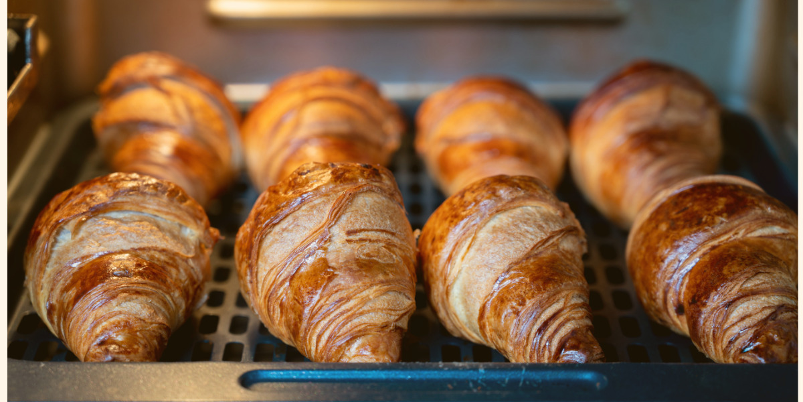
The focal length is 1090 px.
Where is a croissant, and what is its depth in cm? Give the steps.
Position in the image: (330, 262)
Edge pixels: (306, 164), (354, 360)
Apparent size = √((354 − 306)² + (360 − 164)²) = 202 px
Actual size ≈ 7.9 cm
Depth = focal length × actual size ÷ apparent size = 1090 × 7.9 ÷ 202 = 42.6 cm
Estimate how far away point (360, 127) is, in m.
0.543
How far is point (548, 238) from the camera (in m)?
0.440
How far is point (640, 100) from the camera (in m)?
0.545
